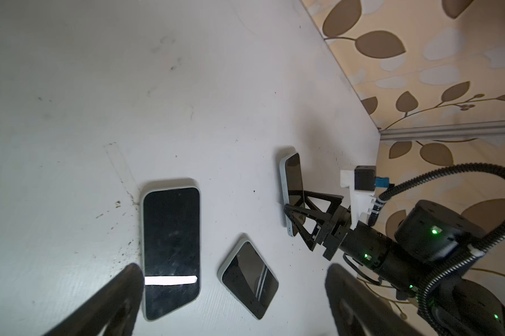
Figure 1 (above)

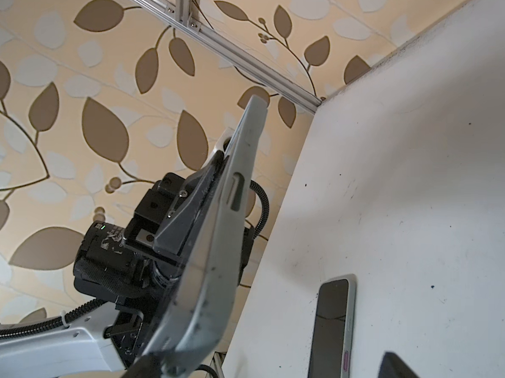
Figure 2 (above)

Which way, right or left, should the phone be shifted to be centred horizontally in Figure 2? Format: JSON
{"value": "left"}
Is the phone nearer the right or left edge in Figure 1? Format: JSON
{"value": "left"}
